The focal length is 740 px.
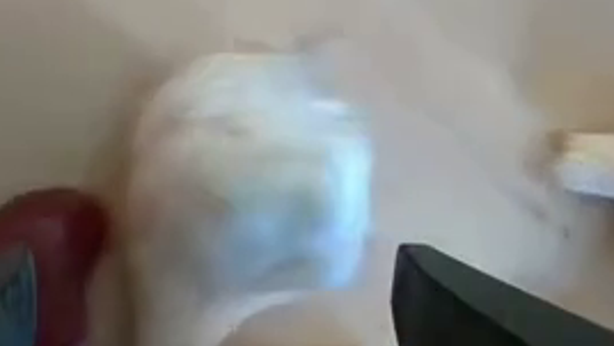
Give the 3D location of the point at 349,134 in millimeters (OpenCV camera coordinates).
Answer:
(6, -6, 123)

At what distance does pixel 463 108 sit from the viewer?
17.2 cm

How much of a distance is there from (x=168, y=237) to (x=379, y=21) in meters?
0.070

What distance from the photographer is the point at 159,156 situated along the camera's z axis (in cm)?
11.8

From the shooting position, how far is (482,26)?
17.1 cm

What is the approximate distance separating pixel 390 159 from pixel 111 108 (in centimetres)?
6.1

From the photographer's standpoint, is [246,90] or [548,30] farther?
[548,30]

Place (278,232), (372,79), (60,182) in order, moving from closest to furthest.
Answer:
(278,232) → (60,182) → (372,79)

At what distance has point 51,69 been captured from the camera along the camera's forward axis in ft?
0.452

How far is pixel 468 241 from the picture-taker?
0.176 metres

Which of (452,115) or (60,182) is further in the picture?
(452,115)

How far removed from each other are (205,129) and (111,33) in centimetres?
3.9

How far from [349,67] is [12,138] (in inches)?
2.79

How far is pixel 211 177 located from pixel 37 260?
35 mm

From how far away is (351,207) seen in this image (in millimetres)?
122

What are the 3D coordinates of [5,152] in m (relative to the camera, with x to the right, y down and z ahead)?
(-0.058, -0.004, 0.136)

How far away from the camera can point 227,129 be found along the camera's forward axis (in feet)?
0.382

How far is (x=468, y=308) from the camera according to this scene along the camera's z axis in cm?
8.9

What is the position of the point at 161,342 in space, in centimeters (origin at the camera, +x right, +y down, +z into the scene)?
(-2.7, 3.2, 13.9)

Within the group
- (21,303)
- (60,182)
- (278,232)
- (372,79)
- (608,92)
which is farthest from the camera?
(608,92)

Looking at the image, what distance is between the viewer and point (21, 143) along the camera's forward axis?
0.137 metres
